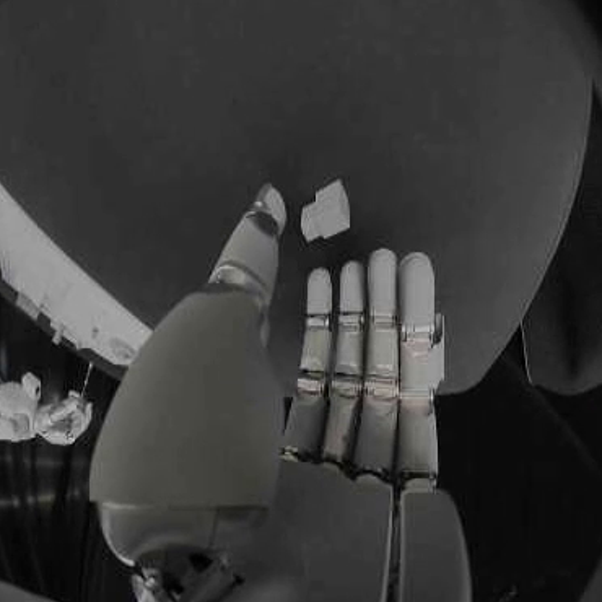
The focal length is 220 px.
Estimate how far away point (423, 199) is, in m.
0.107
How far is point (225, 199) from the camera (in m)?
0.137
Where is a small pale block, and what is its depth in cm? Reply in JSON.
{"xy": [324, 210], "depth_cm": 11.0}
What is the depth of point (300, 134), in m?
0.099
